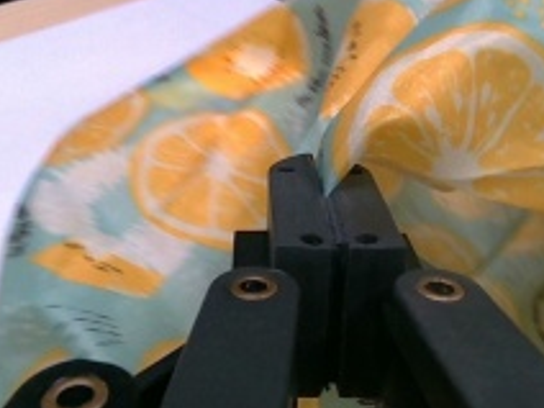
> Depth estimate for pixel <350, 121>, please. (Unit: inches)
Approximately 4.4 in.
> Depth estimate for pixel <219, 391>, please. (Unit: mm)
57 mm, roughly.
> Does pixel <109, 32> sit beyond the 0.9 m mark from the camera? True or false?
False
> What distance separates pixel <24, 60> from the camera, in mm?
It's about 384 mm away.
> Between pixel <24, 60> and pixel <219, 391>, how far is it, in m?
approx 0.384 m
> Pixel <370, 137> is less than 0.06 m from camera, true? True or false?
False
